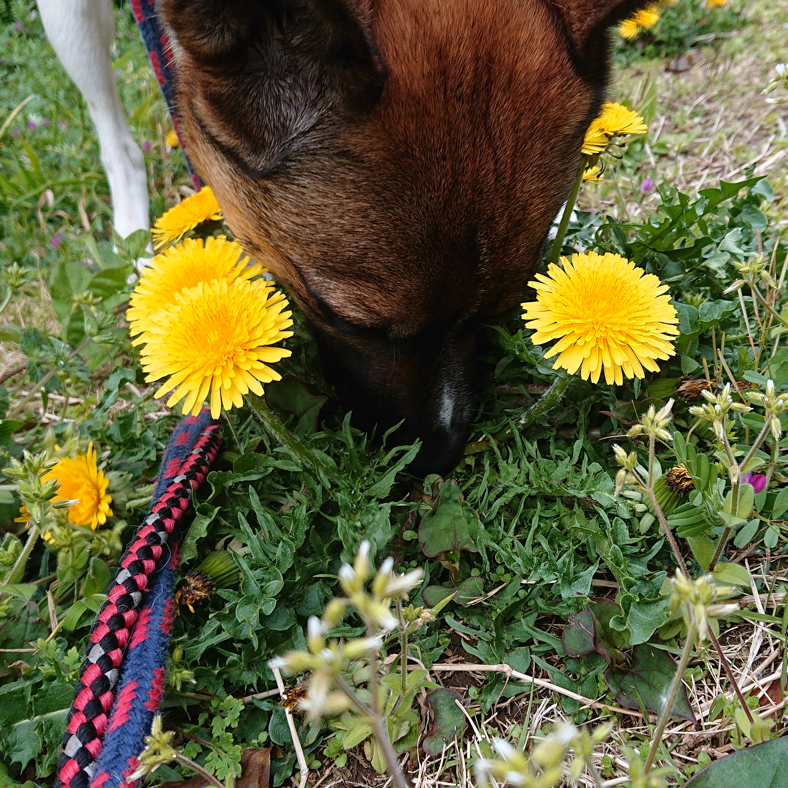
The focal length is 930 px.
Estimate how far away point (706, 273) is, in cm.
34.8
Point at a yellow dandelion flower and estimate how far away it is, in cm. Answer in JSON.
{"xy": [217, 342], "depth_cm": 25.7}
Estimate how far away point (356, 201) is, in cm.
30.3
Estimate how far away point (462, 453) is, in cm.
32.6
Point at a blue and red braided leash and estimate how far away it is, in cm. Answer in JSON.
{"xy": [134, 625], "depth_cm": 25.9}
